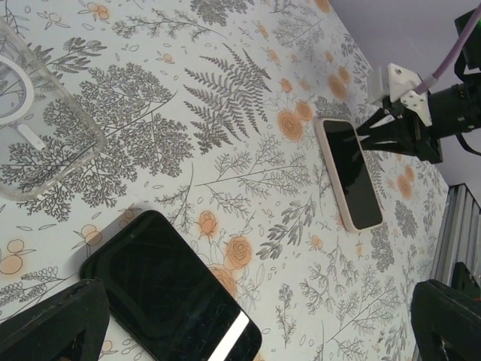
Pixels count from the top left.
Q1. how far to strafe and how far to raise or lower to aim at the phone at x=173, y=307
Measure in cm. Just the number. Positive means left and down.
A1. [6.1, 11.2]

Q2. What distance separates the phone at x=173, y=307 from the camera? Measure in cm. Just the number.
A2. 23.5

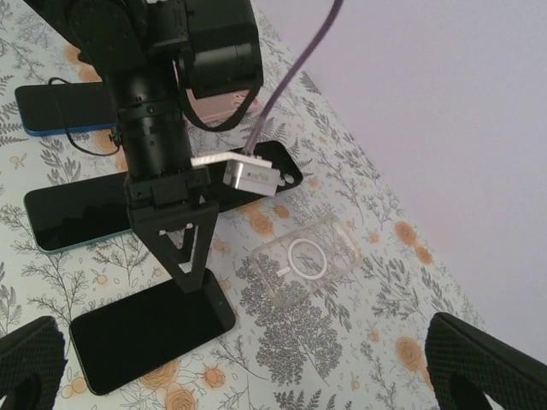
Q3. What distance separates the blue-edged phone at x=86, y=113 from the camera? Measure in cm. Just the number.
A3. 43.5

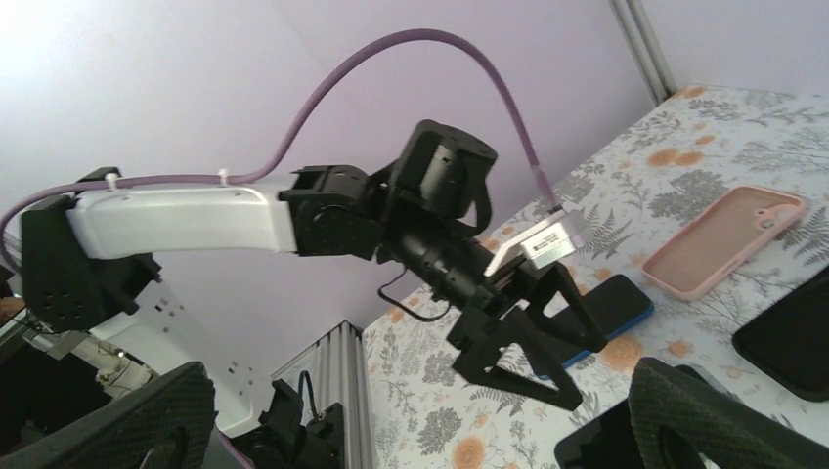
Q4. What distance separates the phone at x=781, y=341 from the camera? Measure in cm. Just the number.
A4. 33.7

